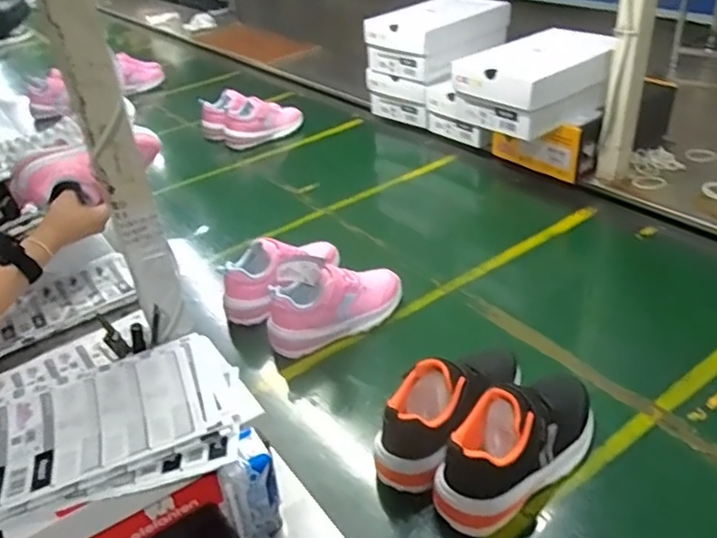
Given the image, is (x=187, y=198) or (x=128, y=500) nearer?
(x=128, y=500)

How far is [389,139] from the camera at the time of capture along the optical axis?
1526mm

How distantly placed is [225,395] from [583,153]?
827mm

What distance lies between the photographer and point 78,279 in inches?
39.28

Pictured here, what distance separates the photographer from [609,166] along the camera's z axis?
45.31 inches

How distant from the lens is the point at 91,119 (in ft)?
1.861

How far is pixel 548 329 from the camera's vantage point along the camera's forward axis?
1.294 metres

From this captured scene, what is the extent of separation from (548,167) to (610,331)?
0.353 meters

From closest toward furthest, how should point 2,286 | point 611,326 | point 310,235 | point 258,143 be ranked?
point 2,286 → point 310,235 → point 611,326 → point 258,143

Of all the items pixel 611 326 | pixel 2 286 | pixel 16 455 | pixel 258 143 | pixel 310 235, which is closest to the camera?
pixel 16 455

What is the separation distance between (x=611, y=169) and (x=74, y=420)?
3.202ft

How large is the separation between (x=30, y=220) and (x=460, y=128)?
2.853 feet

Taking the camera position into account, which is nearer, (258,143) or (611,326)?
(611,326)

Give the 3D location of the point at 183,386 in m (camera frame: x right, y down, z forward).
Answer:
(-0.179, 0.121, 0.637)

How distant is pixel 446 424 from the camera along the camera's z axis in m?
0.642

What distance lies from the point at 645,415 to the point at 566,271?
55.1 cm

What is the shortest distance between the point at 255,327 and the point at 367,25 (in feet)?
2.652

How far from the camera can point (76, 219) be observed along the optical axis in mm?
889

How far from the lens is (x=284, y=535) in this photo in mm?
614

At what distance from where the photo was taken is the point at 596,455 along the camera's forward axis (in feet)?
2.238

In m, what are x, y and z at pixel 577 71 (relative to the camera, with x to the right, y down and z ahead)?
(0.375, -0.338, 1.075)

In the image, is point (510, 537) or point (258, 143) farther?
point (258, 143)

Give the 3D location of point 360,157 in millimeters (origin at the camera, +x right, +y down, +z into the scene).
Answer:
(4, -279, 1567)
